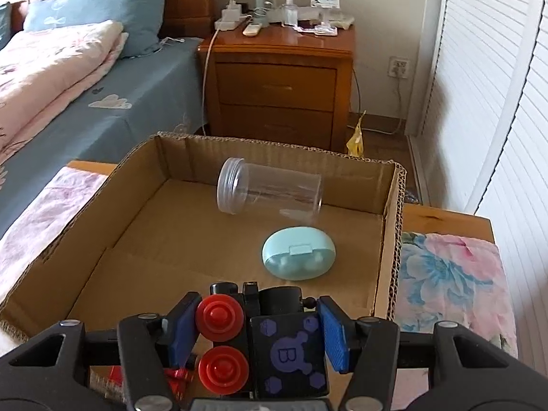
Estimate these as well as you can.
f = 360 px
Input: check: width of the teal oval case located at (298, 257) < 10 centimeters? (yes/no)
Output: yes
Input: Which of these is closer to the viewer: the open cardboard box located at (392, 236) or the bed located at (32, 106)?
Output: the open cardboard box
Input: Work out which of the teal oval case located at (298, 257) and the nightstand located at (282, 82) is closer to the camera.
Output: the teal oval case
